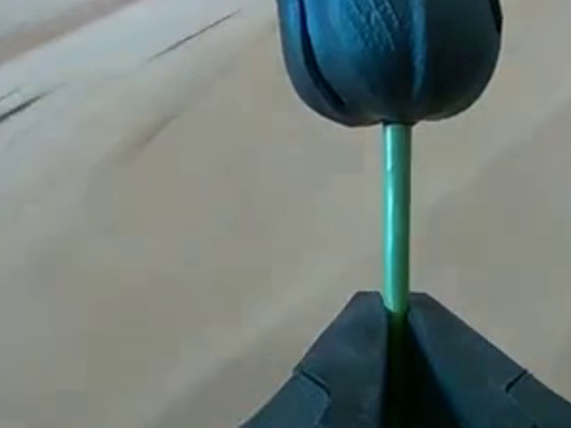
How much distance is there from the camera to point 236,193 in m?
0.153

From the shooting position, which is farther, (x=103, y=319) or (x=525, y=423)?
(x=103, y=319)

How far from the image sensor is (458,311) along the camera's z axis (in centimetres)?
15.2

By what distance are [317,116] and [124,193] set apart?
0.171 ft

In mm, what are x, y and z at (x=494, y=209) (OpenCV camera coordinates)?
(56, -1, 163)

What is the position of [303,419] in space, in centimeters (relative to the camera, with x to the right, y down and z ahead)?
(0.2, 2.1, 6.3)

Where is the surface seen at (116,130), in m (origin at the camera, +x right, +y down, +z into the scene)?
(-0.040, -0.020, 0.153)

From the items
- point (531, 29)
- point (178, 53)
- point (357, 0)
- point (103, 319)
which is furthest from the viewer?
point (531, 29)

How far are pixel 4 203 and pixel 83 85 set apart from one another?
3.4cm

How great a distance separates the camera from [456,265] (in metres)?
0.156

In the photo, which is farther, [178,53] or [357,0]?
[178,53]

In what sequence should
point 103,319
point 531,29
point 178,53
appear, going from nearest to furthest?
point 103,319 → point 178,53 → point 531,29

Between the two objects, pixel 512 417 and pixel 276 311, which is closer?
pixel 512 417

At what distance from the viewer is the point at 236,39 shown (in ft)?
0.549

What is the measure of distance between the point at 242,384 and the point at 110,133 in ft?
0.218

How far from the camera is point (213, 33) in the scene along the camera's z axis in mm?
167

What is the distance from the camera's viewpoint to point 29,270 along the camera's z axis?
139 mm

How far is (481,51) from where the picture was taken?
8.4 centimetres

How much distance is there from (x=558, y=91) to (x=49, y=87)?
0.140 metres

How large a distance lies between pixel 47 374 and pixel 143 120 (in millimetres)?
62

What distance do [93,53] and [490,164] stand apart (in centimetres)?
10.7

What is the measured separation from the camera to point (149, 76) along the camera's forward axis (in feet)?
0.523

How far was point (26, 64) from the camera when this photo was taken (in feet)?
0.509
